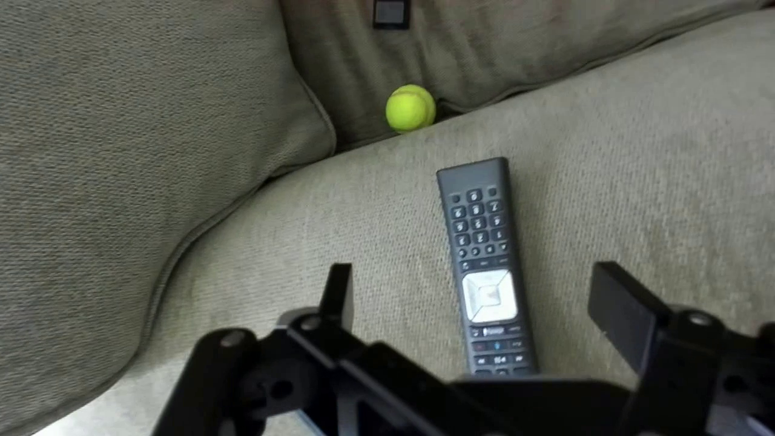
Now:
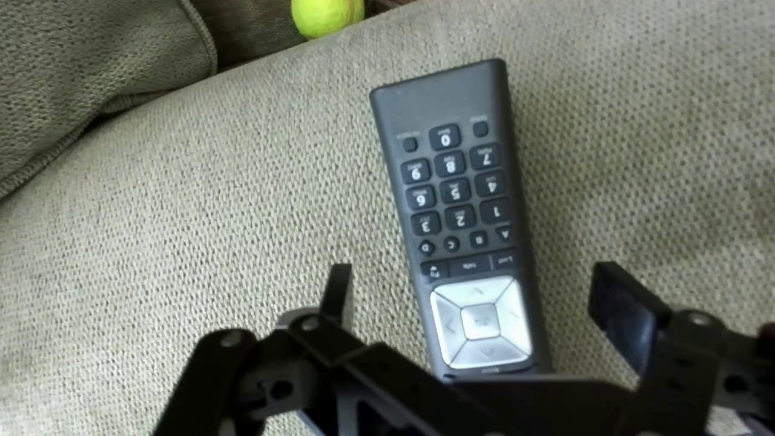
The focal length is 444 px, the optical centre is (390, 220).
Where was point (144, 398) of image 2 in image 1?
hidden
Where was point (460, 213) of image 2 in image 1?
[480, 234]
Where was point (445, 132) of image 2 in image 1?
[474, 193]
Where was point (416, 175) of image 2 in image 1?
[458, 214]
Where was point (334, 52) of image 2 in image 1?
[416, 145]
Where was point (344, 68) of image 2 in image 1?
[422, 155]
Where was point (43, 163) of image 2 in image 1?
[238, 204]
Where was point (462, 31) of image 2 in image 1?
[492, 137]
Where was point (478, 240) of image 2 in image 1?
[489, 249]
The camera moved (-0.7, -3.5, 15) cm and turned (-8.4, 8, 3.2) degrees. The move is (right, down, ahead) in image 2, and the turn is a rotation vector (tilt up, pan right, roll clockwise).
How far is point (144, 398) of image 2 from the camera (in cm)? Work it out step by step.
In image 1: hidden, so can't triangulate
Estimated depth ≈ 22.5 cm
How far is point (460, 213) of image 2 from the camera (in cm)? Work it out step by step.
In image 1: (480, 234)
Lens distortion: small
With the camera's turn undone = (480, 234) rotated by (8.4, -8, -3.2) degrees = (416, 166)
Shift in y = 166 - 213 = -47 px
Pixels from centre = 166 - 220 = -54 px
Depth = (focal length · move down - pixels from centre · move ahead) / shift = (444 · (-3.5) - (-54) · 15) / (-47) = (-1554 - (-810)) / (-47) = -744 / (-47) = 15.8 cm
